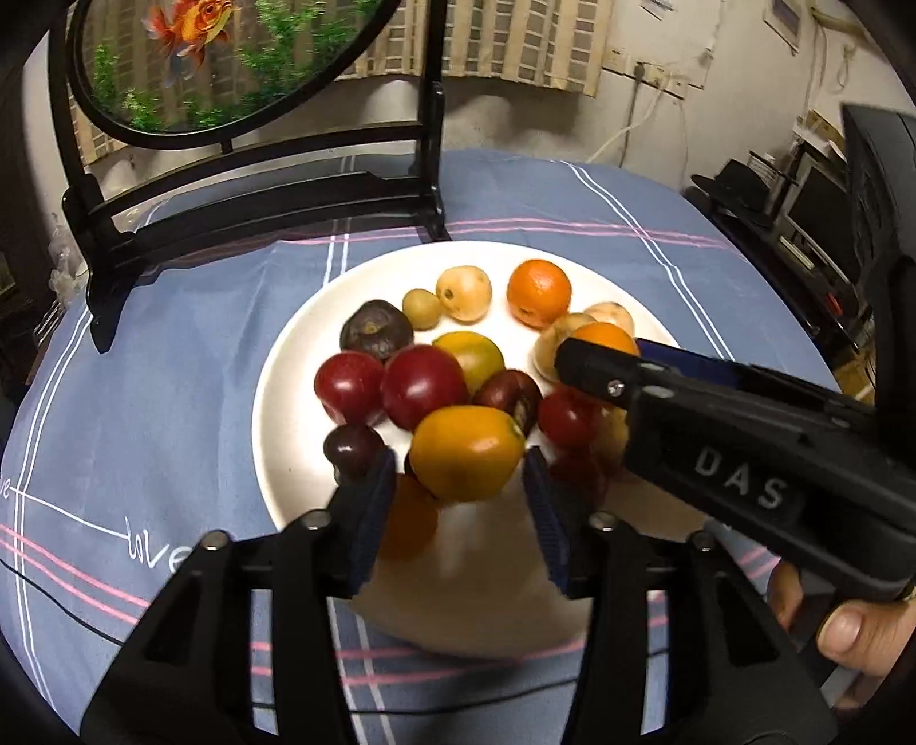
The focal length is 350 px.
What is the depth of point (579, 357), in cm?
12.2
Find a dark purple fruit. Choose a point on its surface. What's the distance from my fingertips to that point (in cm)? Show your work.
Where the fingertips would meet: pixel (456, 455), depth: about 13.1 cm
Dark purple fruit: pixel (374, 329), depth: about 19.6 cm
Forward = object depth - fingertip depth = 19.6 - 13.1 = 6.5 cm
Right of the fingertips: about -4.7 cm
Down from the fingertips: about -5.4 cm
Total distance = sqrt(forward^2 + right^2 + down^2) = sqrt(6.5^2 + (-4.7)^2 + (-5.4)^2) = 9.7 cm
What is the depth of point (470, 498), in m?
0.103
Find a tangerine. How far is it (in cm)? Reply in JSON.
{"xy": [539, 292], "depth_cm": 21.4}
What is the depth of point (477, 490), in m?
0.100
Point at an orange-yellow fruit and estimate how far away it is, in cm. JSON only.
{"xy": [466, 459], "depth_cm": 9.6}
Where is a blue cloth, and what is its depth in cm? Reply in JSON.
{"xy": [172, 401], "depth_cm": 17.8}
